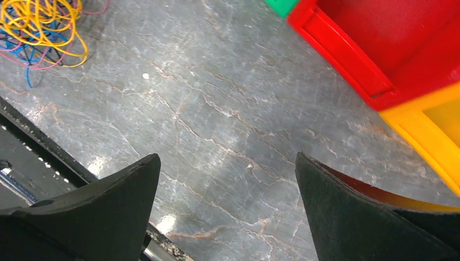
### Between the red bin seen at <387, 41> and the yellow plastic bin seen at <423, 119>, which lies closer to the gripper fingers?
the yellow plastic bin

